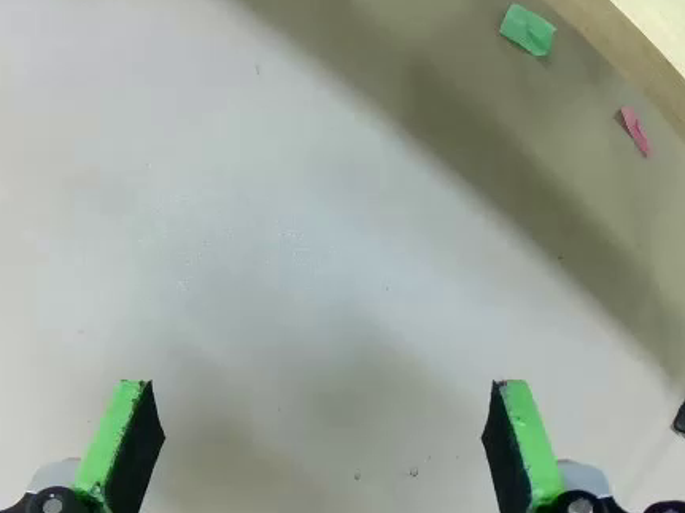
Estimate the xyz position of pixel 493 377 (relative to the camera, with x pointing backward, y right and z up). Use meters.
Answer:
(-0.261, 0.072, -0.057)

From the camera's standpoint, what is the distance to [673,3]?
0.347ft

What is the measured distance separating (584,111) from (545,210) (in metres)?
0.060

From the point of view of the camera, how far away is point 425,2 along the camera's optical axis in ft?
0.873

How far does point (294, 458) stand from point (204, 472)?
0.134ft

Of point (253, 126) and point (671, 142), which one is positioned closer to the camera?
point (253, 126)

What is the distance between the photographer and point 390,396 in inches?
9.93

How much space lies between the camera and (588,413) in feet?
0.885

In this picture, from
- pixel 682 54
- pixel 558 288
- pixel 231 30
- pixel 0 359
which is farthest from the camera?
pixel 558 288

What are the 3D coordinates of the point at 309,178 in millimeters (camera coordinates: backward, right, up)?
(-251, -15, 34)

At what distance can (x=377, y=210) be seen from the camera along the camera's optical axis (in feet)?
0.839

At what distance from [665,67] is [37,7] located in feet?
0.866

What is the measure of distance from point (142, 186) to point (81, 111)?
4.6 centimetres

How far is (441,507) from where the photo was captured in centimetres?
25.4

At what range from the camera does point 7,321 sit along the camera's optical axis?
8.82 inches

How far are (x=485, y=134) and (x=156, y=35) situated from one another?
6.40 inches

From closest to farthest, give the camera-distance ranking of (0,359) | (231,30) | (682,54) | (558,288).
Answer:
(682,54) < (0,359) < (231,30) < (558,288)

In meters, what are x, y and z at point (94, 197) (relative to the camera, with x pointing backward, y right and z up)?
(-0.234, -0.108, 0.026)

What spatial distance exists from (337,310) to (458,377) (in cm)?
6.5

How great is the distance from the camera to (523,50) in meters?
0.274

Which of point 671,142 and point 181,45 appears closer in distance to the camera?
point 181,45

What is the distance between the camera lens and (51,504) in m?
0.086

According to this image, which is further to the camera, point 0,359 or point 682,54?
point 0,359
